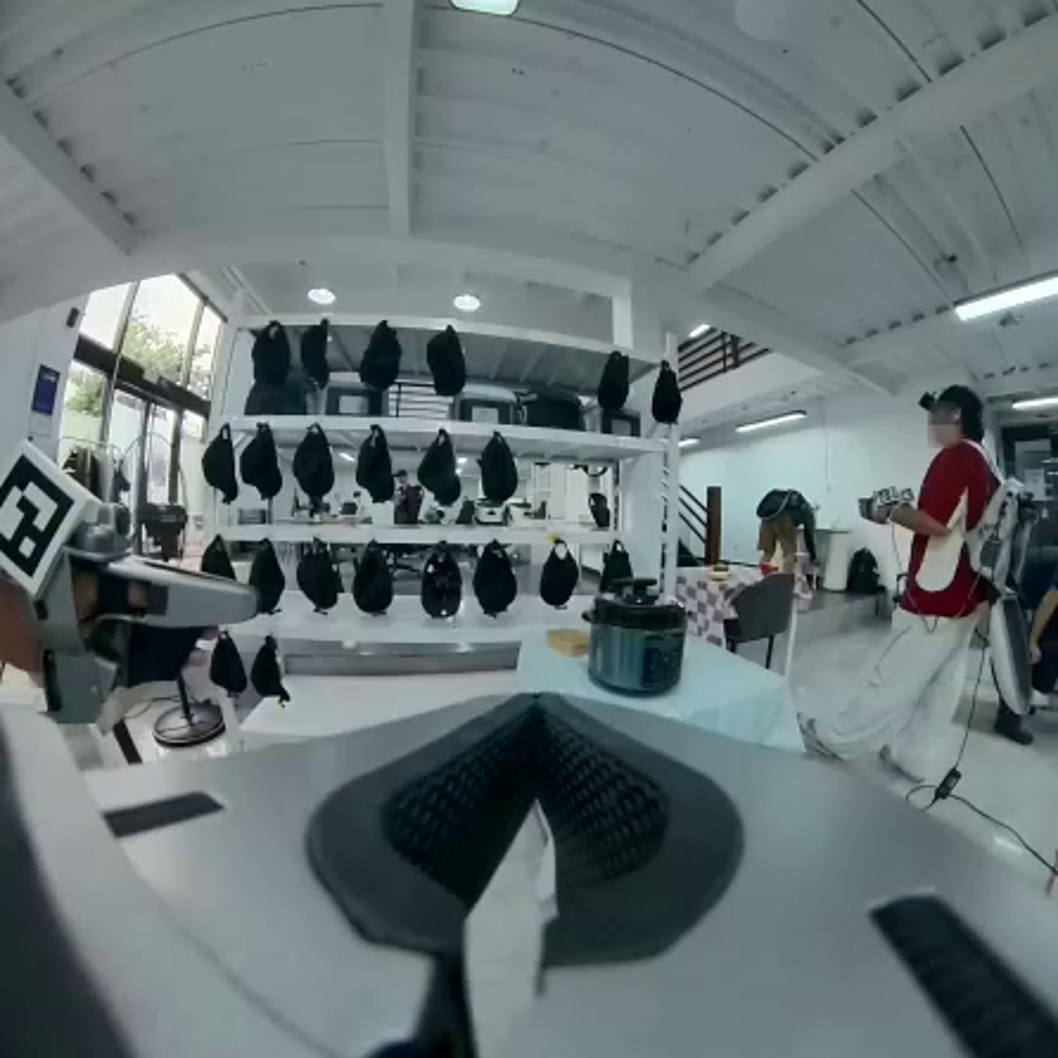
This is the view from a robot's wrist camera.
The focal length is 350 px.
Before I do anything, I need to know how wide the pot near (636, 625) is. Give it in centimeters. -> 23.0 cm
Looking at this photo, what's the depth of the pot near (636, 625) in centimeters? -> 82.3 cm
